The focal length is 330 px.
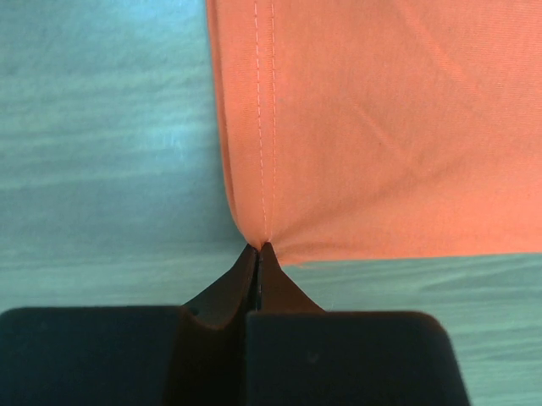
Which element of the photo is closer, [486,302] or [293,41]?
[293,41]

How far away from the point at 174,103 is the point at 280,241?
72mm

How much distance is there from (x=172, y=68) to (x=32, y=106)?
0.177 feet

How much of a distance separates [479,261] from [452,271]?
0.014 m

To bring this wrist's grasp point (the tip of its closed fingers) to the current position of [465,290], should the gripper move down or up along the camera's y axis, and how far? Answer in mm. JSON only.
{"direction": "down", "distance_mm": 27}

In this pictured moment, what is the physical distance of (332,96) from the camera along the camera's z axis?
121mm

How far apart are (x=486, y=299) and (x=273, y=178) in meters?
0.143

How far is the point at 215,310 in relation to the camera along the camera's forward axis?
7.4 centimetres

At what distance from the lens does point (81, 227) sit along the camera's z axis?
148 mm

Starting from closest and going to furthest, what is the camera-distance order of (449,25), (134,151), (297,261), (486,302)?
(449,25)
(134,151)
(297,261)
(486,302)

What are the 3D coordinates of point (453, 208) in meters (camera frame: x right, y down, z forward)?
(0.081, 0.001, 0.148)

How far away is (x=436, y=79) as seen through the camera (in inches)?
4.70

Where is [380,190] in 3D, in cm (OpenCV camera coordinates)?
(4.6, -0.7, 14.1)

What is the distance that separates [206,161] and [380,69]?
7.4 centimetres

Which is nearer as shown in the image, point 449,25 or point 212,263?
point 449,25

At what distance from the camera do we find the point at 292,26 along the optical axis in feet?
0.357

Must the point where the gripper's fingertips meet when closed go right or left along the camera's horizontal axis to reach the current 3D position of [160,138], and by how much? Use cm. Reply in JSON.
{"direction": "left", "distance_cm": 3.7}

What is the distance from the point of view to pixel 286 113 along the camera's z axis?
0.124 m

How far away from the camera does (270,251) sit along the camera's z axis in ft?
0.416

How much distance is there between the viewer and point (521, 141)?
0.133 meters

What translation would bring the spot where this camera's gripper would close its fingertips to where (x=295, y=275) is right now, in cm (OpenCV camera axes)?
(1.8, 1.6, 1.9)

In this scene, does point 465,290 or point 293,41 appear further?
point 465,290

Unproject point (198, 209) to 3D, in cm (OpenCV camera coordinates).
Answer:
(-3.3, 0.1, 14.5)

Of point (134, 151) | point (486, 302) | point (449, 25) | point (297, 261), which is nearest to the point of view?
point (449, 25)

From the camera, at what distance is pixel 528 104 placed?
125 millimetres

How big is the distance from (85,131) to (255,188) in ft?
0.225

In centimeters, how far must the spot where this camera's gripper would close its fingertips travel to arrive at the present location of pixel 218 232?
2.0
